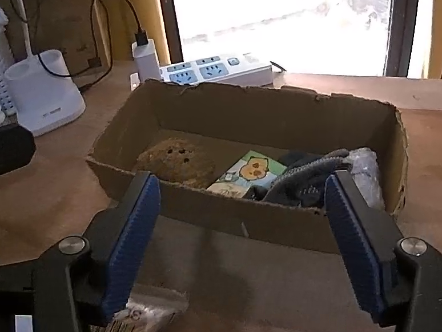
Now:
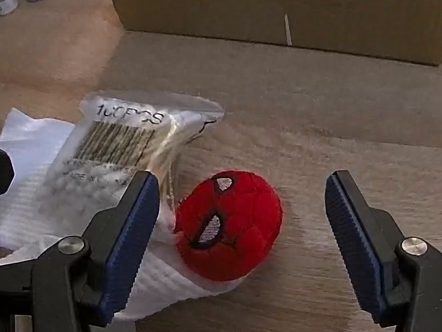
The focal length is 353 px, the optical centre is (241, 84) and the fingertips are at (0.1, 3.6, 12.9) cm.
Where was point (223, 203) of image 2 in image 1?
out of view
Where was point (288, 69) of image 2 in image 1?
[243, 262]
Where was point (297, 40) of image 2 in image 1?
[253, 236]
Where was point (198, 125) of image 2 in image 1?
[168, 317]
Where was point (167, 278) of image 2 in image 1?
out of view
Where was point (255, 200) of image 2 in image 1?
out of view
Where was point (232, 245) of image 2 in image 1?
out of view
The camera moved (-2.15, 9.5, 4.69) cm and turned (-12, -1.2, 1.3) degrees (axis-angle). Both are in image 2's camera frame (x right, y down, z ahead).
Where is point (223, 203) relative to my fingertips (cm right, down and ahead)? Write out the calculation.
In image 1: out of view, so can't triangulate
Estimated depth ~ 13.6 cm
Right of the camera ~ -0.7 cm
Down from the camera ~ 4.8 cm
Offset = (right, down, depth) - fingertips = (-0.7, 4.8, 13.6) - (0.1, 3.6, 12.9) = (-0.8, 1.2, 0.7) cm
Between the fingers? maybe
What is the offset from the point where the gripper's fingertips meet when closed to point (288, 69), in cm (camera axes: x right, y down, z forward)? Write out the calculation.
In image 1: (243, 262)
Lens distortion: too large to triangulate
Estimated depth ~ 23.3 cm
Right of the camera = (x - centre x) * depth / focal length = (288 - 241) * 23.3 / 353 = 3.1 cm
Down from the camera = (y - centre y) * depth / focal length = (69 - 84) * 23.3 / 353 = -1.0 cm
Offset = (right, down, depth) - fingertips = (3.1, -1.0, 23.3) - (0.1, 3.6, 12.9) = (3.0, -4.6, 10.4) cm
Between the fingers? no
